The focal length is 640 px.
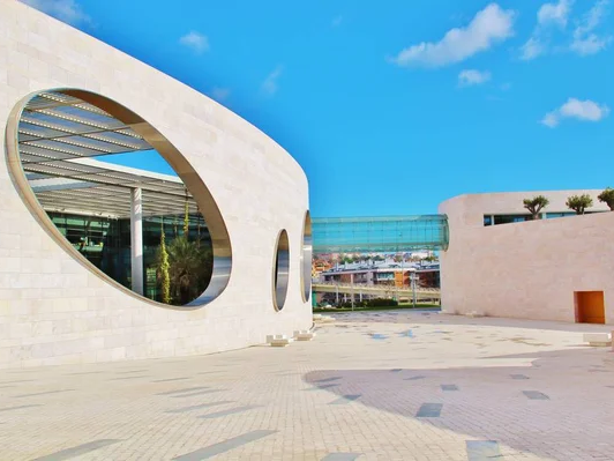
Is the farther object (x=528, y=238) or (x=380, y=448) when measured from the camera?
(x=528, y=238)

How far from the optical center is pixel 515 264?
123 feet

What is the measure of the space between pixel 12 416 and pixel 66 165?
1537cm

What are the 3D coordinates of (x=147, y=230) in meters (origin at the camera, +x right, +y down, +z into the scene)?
(-8.51, 0.00, 34.27)

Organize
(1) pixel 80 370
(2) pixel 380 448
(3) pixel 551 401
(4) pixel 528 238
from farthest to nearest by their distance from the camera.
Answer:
(4) pixel 528 238 → (1) pixel 80 370 → (3) pixel 551 401 → (2) pixel 380 448

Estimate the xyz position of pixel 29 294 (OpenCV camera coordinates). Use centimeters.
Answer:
(-509, 116, 1180)

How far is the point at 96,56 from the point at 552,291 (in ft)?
94.2

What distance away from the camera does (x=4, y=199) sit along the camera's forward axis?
37.3 ft

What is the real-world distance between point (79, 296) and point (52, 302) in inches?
25.5

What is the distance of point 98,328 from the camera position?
13.3 m

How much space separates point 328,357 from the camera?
53.7 feet

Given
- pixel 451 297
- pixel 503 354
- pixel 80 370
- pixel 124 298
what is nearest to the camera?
pixel 80 370

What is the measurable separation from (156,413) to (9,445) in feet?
6.13

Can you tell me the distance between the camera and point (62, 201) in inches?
1154

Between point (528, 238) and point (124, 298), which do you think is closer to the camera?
point (124, 298)

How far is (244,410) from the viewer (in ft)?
24.7

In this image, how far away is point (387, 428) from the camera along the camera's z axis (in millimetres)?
6369

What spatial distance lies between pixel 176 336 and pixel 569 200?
30.9 metres

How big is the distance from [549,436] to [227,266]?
1428 cm

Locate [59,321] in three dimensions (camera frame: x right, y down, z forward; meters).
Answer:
(-4.76, 1.75, 12.38)

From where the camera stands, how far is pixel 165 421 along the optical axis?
688 cm

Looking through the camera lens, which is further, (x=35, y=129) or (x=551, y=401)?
(x=35, y=129)

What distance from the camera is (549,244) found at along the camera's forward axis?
3512 centimetres
